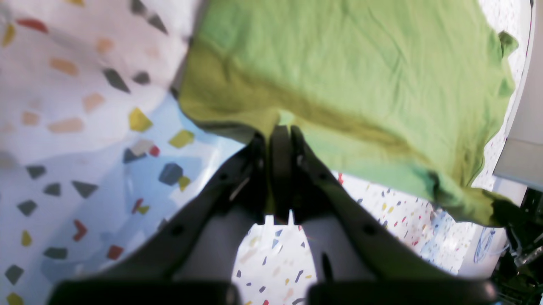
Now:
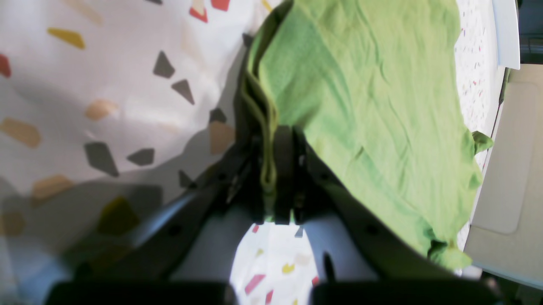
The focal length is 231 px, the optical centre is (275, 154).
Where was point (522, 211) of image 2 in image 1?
out of view
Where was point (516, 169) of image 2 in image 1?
out of view
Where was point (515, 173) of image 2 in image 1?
out of view
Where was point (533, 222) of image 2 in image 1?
out of view
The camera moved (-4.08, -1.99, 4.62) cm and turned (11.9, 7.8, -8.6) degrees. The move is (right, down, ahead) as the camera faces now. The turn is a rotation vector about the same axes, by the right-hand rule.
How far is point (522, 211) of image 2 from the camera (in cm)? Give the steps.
In image 1: out of view, so can't triangulate
Depth by eye ~ 61.8 cm
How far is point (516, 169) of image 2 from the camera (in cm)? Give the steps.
In image 1: out of view, so can't triangulate
Depth by eye ~ 66.1 cm
